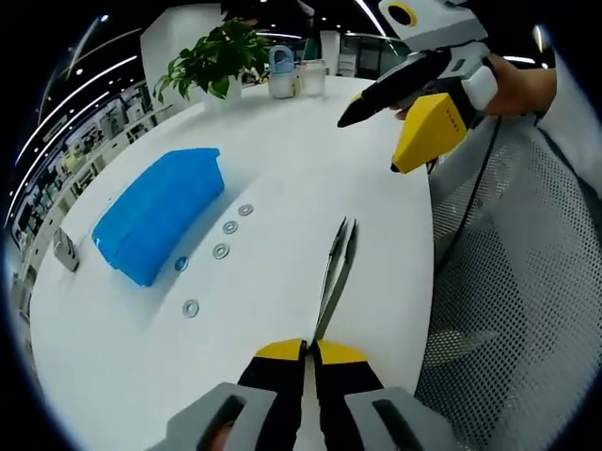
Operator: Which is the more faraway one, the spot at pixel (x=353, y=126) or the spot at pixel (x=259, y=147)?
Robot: spot at pixel (x=353, y=126)
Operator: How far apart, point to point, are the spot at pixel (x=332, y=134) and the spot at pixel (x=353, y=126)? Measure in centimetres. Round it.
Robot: 7
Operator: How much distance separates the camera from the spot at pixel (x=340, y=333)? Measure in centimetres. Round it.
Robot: 12
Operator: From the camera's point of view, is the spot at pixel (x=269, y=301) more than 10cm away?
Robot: Yes.
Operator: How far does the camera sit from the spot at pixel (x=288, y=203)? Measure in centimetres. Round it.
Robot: 20
